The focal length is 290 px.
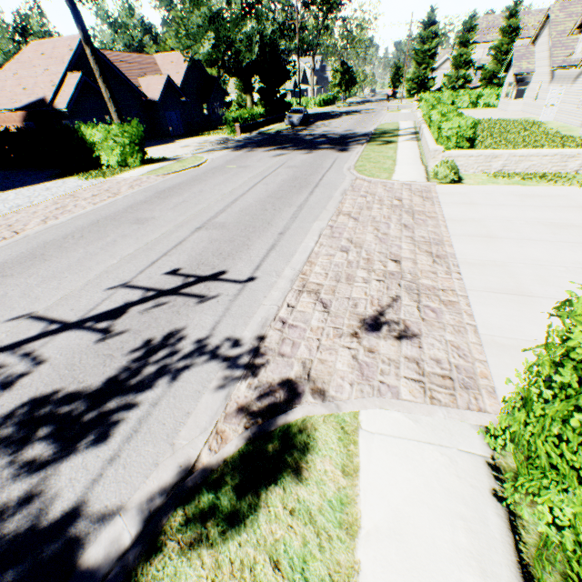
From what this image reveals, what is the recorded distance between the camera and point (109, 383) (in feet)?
13.8

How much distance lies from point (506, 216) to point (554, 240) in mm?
1582

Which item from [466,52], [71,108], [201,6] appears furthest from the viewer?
[466,52]

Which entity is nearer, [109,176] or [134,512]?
[134,512]

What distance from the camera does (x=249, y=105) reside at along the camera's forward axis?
115ft

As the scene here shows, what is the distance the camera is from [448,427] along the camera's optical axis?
3275 mm

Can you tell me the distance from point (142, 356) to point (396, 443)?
384 cm

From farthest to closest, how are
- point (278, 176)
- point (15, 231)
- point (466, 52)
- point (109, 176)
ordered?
1. point (466, 52)
2. point (109, 176)
3. point (278, 176)
4. point (15, 231)

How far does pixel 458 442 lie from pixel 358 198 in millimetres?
8582

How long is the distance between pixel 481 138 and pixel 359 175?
37.5 feet

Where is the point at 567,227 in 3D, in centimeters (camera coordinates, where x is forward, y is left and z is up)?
(736, -700, 160)

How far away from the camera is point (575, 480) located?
1938mm

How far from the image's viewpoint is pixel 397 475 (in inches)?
114

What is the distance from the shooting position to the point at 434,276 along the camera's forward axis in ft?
19.4

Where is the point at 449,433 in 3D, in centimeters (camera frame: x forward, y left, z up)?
(322, -176, -158)

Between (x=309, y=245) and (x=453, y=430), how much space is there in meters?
5.14

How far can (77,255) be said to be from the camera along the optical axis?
7828mm

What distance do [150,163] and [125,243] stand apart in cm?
1272

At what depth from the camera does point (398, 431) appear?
327cm

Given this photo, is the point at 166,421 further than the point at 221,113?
No

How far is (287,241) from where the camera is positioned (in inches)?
305

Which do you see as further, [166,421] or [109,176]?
[109,176]

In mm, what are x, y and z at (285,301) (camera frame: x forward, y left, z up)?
(5512, 112, -198)
